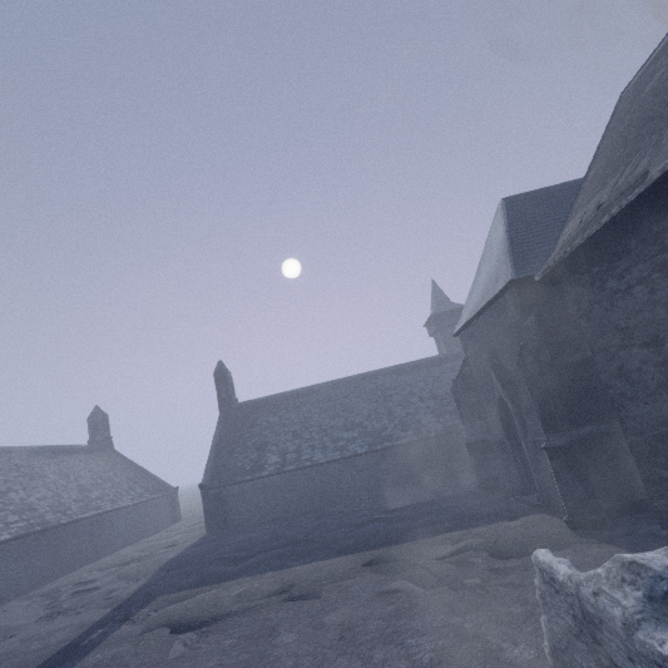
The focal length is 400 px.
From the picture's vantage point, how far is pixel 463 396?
1982 cm

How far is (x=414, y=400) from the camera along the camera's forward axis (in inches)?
1187

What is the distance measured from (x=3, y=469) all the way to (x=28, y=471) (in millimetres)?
1652

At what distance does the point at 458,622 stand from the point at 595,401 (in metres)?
8.50

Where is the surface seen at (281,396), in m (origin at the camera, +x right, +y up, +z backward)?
(-4.60, -5.49, -33.93)

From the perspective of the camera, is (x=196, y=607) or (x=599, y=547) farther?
(x=196, y=607)

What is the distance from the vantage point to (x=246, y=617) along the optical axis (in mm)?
9846

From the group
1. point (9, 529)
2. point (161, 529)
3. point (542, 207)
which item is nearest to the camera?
point (542, 207)

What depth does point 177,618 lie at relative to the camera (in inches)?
425

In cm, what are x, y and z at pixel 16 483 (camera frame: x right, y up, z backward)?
(-2080, -980, -2433)

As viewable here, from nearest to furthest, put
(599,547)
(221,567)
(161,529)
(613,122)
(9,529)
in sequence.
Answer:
(599,547), (613,122), (221,567), (9,529), (161,529)

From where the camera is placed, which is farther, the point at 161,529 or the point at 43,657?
the point at 161,529

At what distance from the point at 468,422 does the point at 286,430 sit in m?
14.7

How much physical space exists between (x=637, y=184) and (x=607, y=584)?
24.5 feet

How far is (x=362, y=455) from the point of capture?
2661cm

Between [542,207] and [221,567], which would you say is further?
[542,207]

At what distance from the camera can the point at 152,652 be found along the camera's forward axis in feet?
29.0

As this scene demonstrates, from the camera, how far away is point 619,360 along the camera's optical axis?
408 inches

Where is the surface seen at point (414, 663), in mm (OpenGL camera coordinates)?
(1329, -5517, -6425)

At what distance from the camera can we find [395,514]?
18.7m

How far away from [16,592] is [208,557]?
35.3 ft

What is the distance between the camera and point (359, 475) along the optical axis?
26.2m

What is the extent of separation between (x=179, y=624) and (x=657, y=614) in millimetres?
11239
